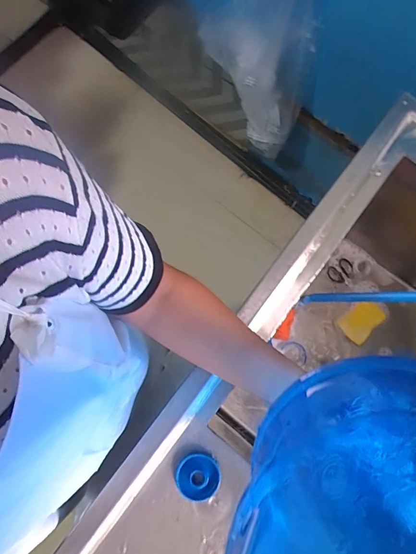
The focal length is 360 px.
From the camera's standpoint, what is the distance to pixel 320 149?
3.985 ft

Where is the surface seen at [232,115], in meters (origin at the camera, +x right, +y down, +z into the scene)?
(0.115, -0.748, 1.695)

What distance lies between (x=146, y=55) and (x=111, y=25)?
0.191 meters

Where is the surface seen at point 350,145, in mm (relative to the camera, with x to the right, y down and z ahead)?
(437, -402, 1115)

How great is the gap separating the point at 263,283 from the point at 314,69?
73.7 cm

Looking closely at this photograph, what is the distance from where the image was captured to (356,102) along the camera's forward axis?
3.284 feet

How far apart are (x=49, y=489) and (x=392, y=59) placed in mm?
1114

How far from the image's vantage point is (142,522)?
1.559ft

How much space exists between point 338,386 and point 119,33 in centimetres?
201.7

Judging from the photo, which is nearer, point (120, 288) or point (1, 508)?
point (1, 508)

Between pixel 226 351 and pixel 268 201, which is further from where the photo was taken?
pixel 268 201

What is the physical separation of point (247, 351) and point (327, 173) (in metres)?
1.071

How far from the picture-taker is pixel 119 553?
471 mm

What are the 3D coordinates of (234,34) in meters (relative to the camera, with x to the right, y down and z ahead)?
(0.072, -0.669, 1.006)

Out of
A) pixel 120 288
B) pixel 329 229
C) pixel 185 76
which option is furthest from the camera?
pixel 185 76

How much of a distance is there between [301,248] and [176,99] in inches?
60.85

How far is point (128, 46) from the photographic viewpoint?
70.31 inches

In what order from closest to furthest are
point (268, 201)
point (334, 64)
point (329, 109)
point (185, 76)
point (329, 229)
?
point (329, 229)
point (334, 64)
point (329, 109)
point (268, 201)
point (185, 76)

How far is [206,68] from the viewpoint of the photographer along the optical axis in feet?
5.405

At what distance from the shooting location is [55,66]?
1829 mm

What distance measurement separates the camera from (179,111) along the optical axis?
1.767 meters

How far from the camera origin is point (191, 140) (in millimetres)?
1646

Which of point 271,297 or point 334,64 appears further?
point 334,64
